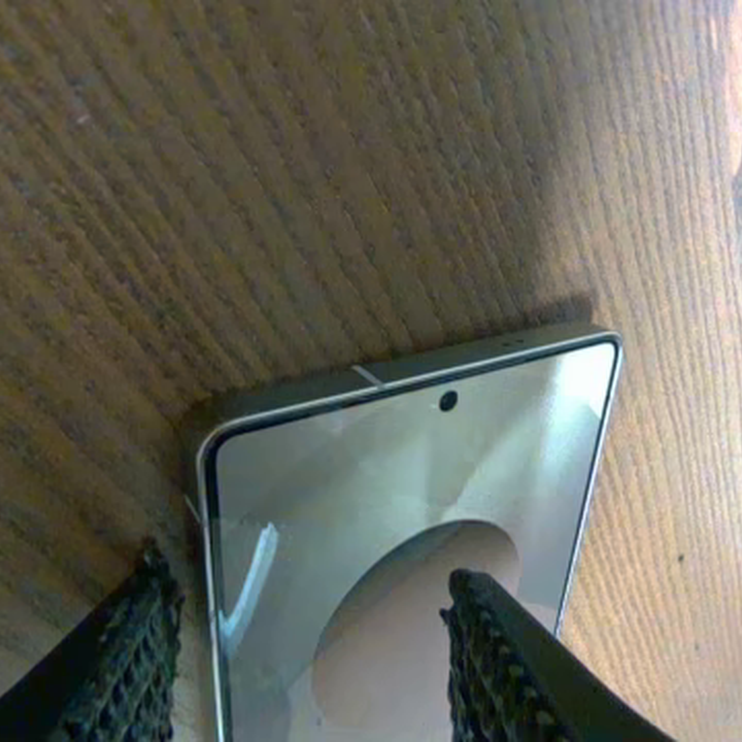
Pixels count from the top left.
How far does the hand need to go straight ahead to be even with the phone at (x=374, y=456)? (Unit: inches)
~0.4 inches

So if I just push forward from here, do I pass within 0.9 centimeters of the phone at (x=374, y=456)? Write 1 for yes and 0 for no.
0

